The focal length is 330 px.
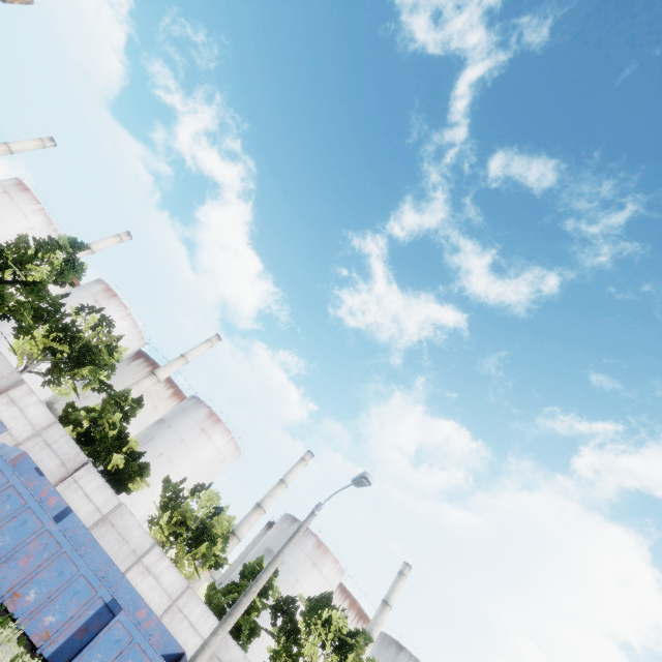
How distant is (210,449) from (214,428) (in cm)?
290

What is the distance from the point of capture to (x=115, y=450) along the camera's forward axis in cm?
2250

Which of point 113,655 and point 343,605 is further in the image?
point 343,605

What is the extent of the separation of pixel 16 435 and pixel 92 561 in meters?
8.05

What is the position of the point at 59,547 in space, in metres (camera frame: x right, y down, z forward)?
(-9.43, 7.53, 11.50)

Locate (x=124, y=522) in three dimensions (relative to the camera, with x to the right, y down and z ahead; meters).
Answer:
(-11.12, 10.34, 17.84)

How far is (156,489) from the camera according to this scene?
142 feet

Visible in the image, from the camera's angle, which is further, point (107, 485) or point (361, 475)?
point (107, 485)

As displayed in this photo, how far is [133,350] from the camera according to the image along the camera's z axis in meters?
55.1

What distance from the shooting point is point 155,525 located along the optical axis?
842 inches

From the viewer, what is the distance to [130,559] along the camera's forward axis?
683 inches

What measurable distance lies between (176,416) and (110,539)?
34.1 metres

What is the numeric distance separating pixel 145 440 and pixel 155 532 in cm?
3012

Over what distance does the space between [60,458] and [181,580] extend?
9.26 m

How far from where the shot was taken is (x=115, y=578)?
48.7 ft

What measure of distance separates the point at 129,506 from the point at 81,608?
36882mm

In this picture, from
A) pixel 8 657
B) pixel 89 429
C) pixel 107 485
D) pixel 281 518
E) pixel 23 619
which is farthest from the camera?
pixel 281 518

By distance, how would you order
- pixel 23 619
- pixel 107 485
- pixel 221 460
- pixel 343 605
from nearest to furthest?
pixel 23 619 < pixel 107 485 < pixel 221 460 < pixel 343 605

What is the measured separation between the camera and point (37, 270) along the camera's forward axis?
2302 cm

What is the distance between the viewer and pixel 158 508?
22688mm

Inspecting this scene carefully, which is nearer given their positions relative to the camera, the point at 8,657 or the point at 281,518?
the point at 8,657

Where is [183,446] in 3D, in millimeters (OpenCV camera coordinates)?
(-20707, 16202, 46500)

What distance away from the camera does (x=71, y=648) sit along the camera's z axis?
10.7 metres
